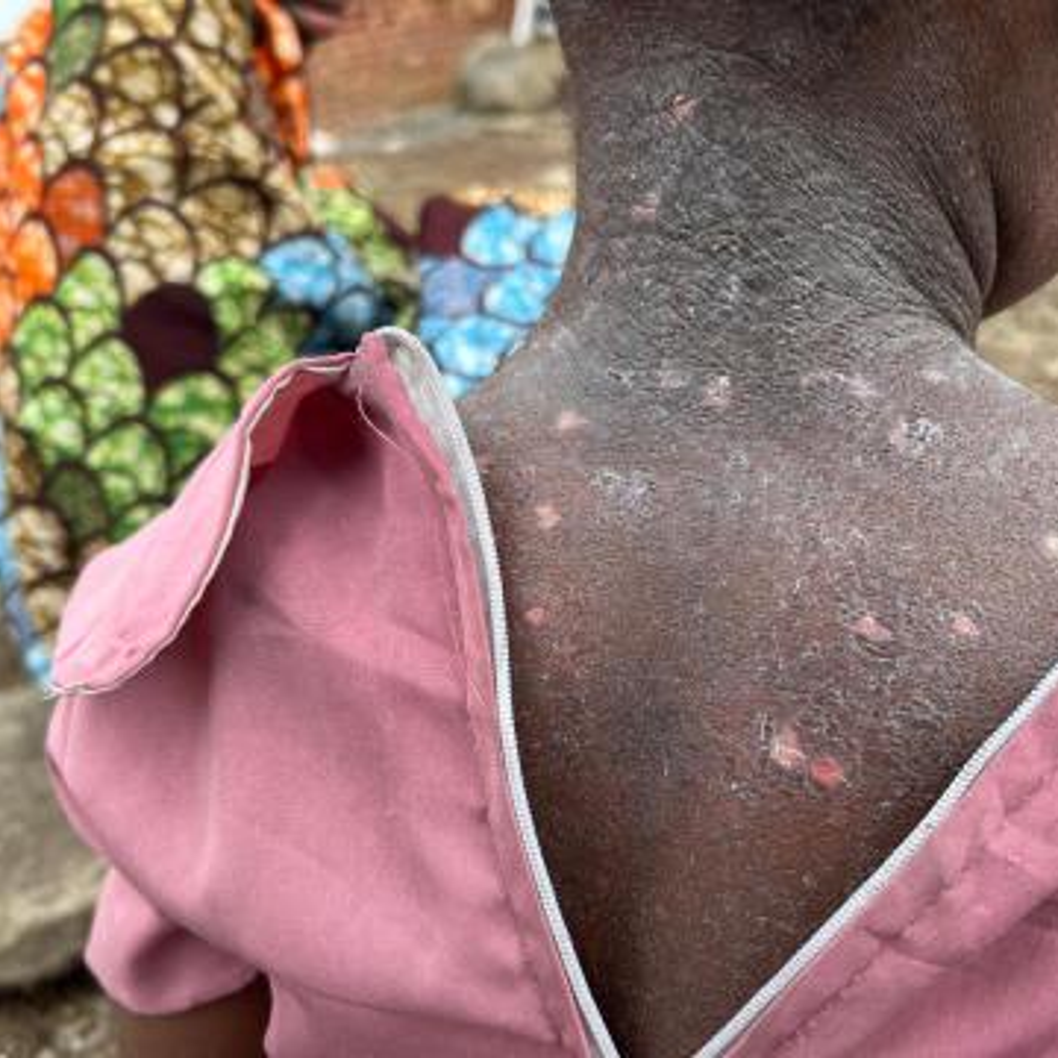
Along the camera's viewing axis, the stone seen at (x=512, y=77) is 14.0 feet out.
The span of the stone seen at (x=512, y=77) from edge to edge is 0.6 feet.
